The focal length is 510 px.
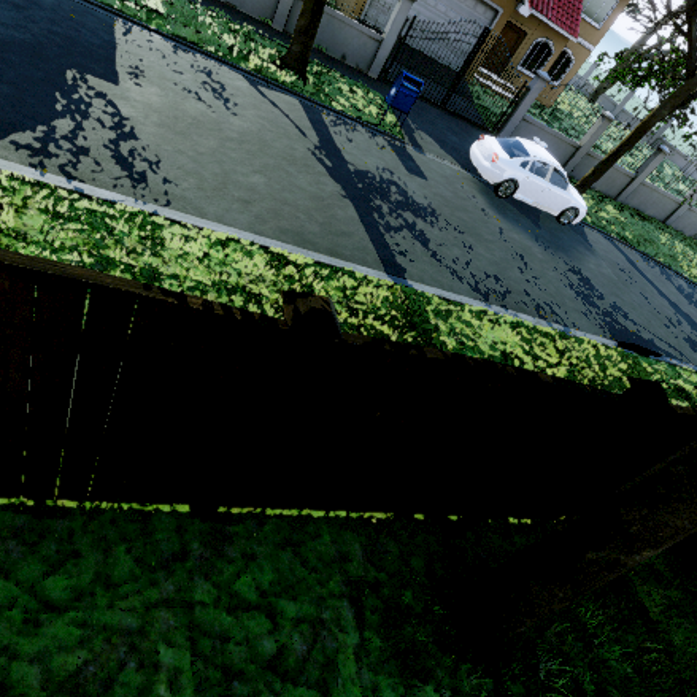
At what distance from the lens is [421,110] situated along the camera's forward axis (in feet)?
59.2

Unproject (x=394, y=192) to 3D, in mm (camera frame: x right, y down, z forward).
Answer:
(1071, -3607, 12382)

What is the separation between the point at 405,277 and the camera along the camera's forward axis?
9.94m

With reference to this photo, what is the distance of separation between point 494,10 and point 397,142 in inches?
421

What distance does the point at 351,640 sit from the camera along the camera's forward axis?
14.3 feet

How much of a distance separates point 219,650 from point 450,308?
7.22 metres

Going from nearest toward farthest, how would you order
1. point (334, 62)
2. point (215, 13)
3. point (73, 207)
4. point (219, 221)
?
point (73, 207), point (219, 221), point (215, 13), point (334, 62)

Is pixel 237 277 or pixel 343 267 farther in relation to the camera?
pixel 343 267

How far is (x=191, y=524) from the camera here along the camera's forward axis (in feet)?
14.6

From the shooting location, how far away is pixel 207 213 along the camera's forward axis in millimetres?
8225

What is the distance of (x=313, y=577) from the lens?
4630 millimetres

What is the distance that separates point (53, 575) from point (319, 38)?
17.4m

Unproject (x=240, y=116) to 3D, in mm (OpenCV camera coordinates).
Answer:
(-2299, -4851, 11177)

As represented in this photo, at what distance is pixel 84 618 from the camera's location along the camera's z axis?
3551 millimetres

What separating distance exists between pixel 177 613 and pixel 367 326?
202 inches

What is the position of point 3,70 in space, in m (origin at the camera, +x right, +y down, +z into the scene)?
(-5.38, -4.29, 8.20)

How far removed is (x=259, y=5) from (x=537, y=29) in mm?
16372

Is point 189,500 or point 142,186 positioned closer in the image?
point 189,500

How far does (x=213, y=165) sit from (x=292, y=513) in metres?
6.79

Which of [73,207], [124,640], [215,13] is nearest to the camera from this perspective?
[124,640]

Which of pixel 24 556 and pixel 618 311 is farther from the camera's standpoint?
pixel 618 311

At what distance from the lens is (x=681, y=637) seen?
21.2 ft

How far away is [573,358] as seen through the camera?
35.8ft
